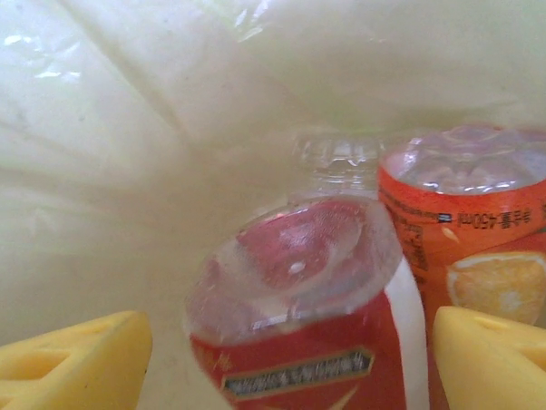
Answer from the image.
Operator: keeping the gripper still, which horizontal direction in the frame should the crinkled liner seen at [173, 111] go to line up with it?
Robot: Right
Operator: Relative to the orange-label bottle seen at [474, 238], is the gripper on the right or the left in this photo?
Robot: Left
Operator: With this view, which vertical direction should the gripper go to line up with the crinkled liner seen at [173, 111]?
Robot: Up
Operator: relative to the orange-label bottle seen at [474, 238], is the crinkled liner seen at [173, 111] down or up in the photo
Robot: Up
